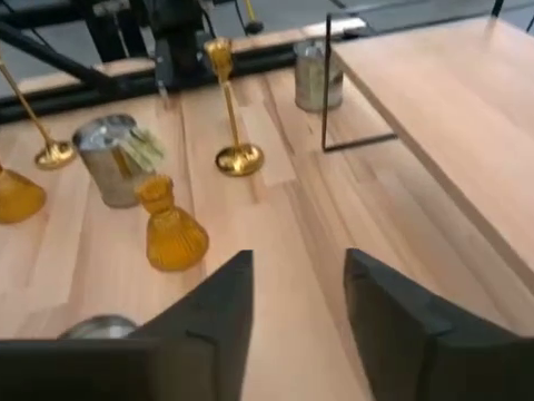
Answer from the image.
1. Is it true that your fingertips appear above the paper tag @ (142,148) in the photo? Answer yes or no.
no
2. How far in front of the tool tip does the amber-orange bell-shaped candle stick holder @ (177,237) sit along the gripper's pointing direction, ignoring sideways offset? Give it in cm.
approx. 24.1 cm
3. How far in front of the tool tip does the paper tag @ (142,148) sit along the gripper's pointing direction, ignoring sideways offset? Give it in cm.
approx. 31.4 cm
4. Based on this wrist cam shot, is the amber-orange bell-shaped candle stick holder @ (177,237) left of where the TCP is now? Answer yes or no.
yes
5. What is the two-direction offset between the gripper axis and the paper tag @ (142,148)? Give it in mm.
left 155 mm, down 31 mm
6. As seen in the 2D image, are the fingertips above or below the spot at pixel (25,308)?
above
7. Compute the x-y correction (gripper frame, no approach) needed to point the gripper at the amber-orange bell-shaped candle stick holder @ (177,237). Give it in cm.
left 10.4 cm, down 10.9 cm
